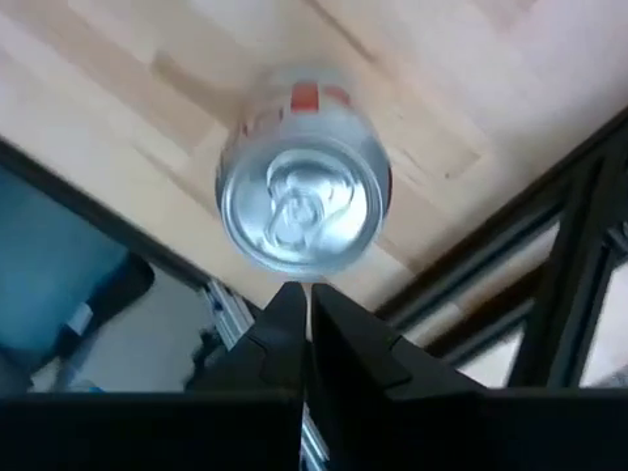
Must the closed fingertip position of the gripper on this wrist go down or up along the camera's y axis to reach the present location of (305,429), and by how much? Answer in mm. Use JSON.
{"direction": "down", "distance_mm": 106}

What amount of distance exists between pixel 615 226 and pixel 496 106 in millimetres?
87

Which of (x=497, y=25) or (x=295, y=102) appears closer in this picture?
(x=295, y=102)

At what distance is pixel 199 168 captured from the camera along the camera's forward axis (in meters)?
0.270

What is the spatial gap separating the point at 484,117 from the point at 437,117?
0.027m

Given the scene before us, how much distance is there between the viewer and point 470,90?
24.6 cm

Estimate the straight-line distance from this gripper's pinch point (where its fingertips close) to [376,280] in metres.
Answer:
0.213

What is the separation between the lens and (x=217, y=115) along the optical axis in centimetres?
25.3

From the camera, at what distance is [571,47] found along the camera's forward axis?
23.4cm

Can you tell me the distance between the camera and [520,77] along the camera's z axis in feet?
0.795

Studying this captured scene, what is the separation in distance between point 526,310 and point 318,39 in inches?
8.98

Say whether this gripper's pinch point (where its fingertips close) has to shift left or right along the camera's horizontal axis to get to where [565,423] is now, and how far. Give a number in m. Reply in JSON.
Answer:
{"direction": "right", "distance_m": 0.021}

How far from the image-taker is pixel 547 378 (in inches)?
8.16

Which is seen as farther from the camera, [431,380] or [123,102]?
[123,102]

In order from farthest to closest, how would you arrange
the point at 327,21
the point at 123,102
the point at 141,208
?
the point at 141,208, the point at 123,102, the point at 327,21

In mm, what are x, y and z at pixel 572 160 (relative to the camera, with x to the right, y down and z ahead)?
(151, -44, 262)

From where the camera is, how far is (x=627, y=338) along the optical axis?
33.4cm

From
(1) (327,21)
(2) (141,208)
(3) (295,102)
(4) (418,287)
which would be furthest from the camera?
(4) (418,287)

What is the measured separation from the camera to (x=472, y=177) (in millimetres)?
274

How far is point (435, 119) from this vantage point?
255 millimetres

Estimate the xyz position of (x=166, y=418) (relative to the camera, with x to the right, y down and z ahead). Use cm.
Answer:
(-1.2, 1.5, 3.5)

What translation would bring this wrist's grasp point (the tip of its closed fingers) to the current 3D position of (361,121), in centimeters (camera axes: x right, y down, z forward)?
(1.7, -5.8, 4.3)

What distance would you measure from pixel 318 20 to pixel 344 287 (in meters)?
0.182

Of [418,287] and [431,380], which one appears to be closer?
[431,380]

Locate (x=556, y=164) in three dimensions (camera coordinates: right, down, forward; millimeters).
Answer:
(145, -43, 268)

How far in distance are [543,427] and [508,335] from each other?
0.312 meters

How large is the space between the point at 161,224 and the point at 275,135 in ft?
0.587
